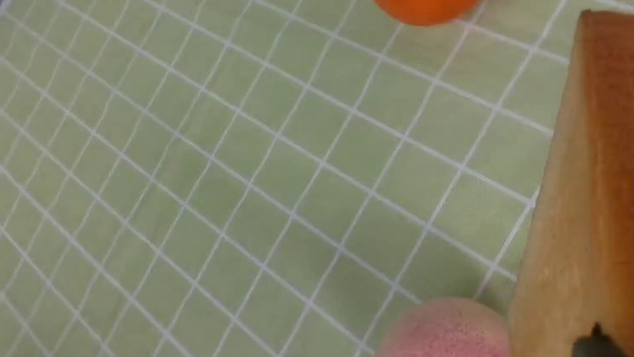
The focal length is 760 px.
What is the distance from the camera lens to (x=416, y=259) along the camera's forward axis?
0.443 meters

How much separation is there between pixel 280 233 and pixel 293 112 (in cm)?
8.8

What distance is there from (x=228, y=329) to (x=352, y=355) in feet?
0.343

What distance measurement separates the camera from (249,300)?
512 mm

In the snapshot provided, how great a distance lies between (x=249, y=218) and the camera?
1.754 ft

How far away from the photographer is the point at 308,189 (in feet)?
1.674

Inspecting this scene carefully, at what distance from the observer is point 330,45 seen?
1.774 feet

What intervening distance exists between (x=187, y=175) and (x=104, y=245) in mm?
97

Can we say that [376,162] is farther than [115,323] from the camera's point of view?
No

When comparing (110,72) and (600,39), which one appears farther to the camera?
(110,72)

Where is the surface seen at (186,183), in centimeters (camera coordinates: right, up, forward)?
(-9.9, -0.4, 58.6)

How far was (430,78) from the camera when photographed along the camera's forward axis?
1.574 ft

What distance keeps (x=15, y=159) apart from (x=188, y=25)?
22.9 centimetres

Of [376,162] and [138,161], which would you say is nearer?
[376,162]

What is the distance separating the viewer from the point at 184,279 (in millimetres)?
555

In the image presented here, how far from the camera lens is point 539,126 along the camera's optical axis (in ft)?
1.389

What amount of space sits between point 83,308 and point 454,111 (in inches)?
13.31

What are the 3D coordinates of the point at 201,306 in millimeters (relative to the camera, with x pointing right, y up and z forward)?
(-81, -90, 537)

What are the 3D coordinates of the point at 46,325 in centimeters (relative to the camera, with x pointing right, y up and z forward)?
(-22.0, -12.0, 63.5)

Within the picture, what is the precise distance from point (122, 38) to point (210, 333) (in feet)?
1.001

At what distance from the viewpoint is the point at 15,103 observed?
2.533ft

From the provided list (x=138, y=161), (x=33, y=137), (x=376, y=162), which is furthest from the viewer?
(x=33, y=137)

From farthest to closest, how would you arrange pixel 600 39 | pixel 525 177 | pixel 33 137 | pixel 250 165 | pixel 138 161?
pixel 33 137, pixel 138 161, pixel 250 165, pixel 525 177, pixel 600 39
